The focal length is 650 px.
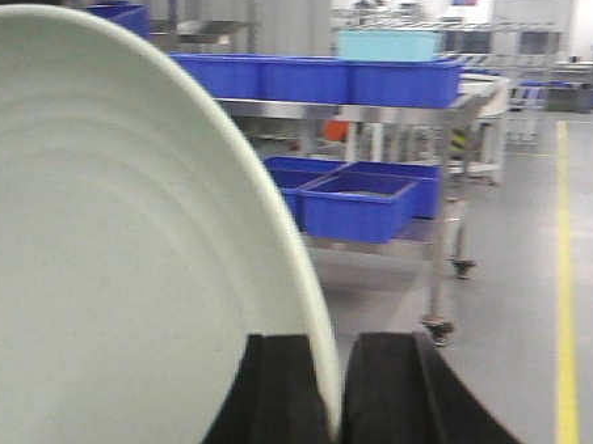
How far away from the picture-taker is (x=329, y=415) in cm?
9.5

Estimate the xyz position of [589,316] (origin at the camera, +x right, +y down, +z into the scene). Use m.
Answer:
(1.118, 0.361, 2.437)

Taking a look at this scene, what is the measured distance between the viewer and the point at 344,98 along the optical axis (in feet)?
6.596

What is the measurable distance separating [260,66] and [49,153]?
2019mm

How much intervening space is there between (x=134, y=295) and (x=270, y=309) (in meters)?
0.040

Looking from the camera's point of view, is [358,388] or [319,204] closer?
[358,388]

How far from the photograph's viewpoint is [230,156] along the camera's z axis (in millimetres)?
130

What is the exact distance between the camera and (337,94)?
6.591 ft

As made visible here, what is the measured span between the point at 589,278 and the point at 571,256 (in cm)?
26.8

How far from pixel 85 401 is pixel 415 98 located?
187.7cm

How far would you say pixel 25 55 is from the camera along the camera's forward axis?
5.77 inches

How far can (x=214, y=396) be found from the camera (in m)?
0.144

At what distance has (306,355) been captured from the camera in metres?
0.105

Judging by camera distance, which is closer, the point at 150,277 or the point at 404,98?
the point at 150,277

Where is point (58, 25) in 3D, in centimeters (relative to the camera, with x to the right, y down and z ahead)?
(-5.0, -4.1, 13.9)

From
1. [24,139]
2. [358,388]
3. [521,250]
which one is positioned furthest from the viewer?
[521,250]

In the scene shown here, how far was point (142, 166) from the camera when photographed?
0.146 metres

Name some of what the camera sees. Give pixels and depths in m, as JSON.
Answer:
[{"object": "green plate", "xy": [91, 288], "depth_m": 0.158}]
